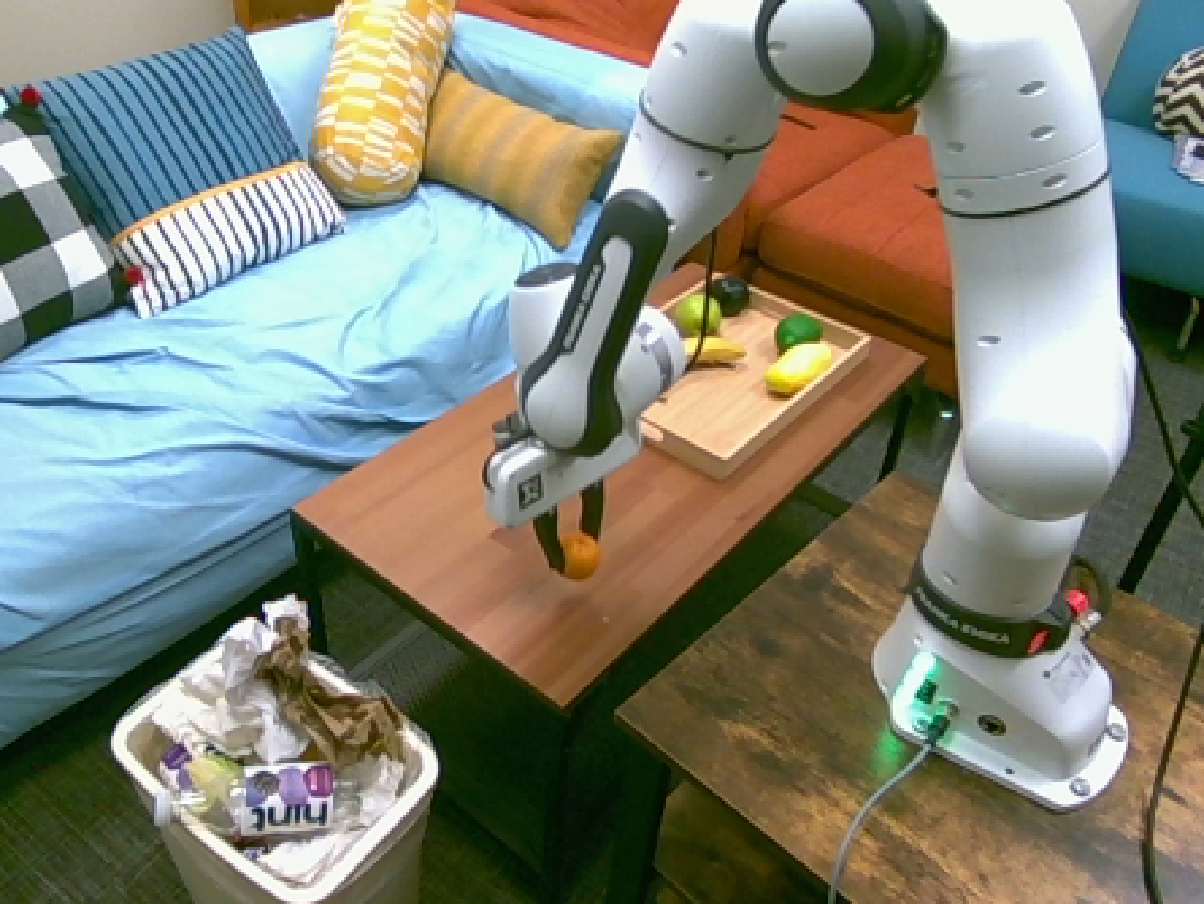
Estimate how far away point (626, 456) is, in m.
1.180
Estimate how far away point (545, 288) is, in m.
1.016
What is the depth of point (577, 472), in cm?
113.8
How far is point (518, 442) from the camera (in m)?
1.086
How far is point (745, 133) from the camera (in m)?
0.829
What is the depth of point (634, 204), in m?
0.855
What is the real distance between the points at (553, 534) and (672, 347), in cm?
26.7
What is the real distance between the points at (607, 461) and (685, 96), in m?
0.456
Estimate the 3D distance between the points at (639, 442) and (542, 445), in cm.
14.4
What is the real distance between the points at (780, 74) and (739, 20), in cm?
5.3
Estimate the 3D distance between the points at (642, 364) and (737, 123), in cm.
23.8
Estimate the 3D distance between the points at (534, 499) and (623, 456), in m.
0.128
